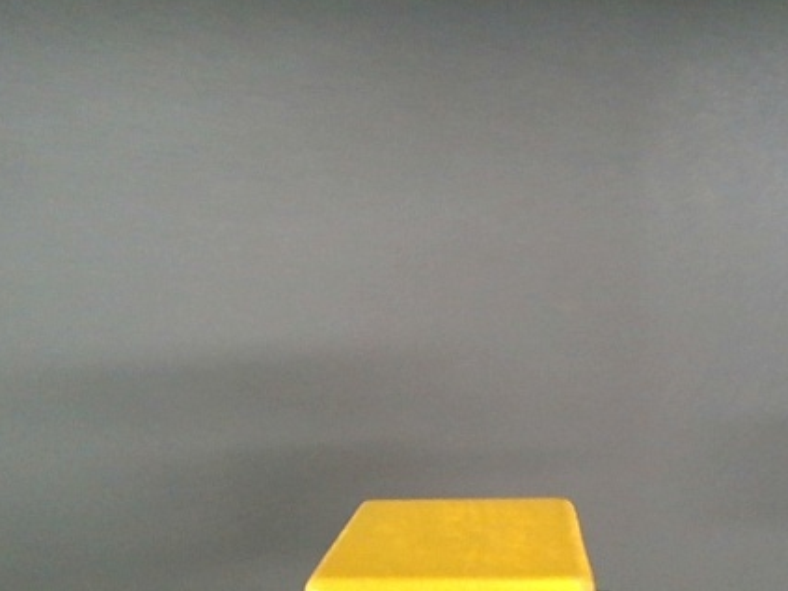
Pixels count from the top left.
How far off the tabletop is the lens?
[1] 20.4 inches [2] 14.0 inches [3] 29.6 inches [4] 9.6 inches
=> 2
